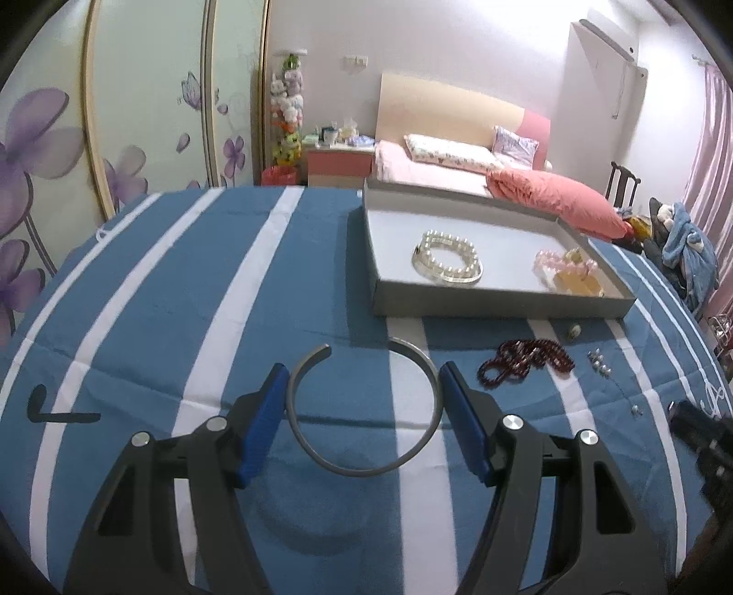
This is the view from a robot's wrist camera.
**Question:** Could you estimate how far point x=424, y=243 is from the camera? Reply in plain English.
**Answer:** The range from the camera to point x=424, y=243 is 27cm.

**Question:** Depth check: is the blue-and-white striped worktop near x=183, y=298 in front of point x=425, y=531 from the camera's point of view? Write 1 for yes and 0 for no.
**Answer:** 0

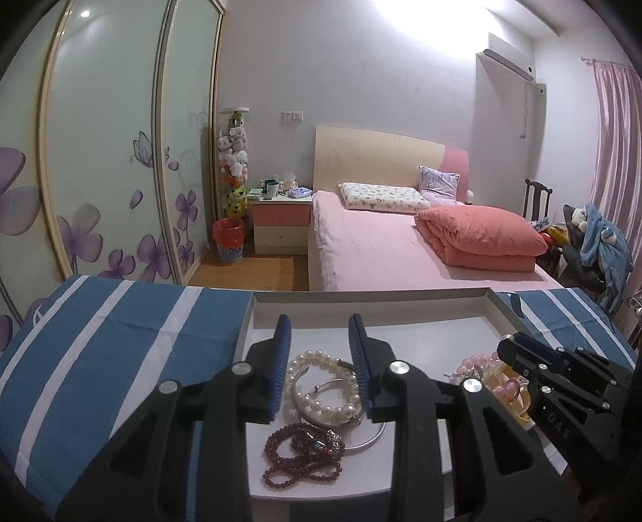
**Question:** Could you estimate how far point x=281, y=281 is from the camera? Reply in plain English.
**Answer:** The range from the camera to point x=281, y=281 is 164cm.

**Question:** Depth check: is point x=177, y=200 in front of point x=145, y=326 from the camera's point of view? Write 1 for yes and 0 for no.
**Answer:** 0

